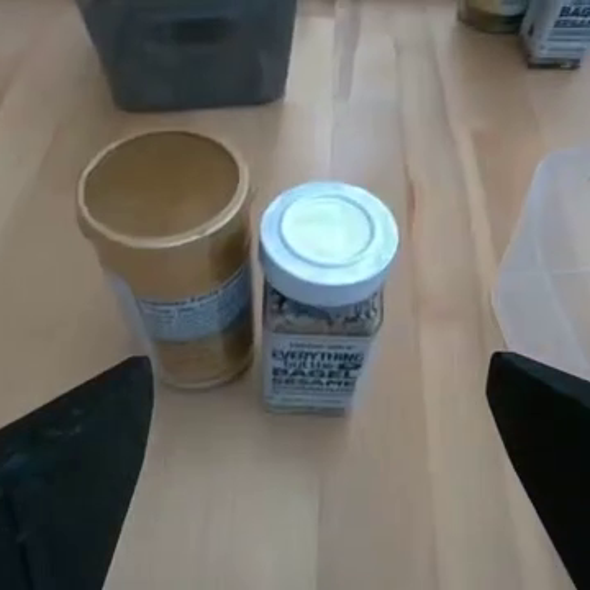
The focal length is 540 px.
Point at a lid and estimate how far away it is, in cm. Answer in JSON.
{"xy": [328, 236], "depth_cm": 17.0}
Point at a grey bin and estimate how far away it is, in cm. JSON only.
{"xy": [194, 54], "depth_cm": 33.4}
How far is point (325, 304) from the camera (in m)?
0.166
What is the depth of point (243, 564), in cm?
21.4
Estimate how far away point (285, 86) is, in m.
0.374
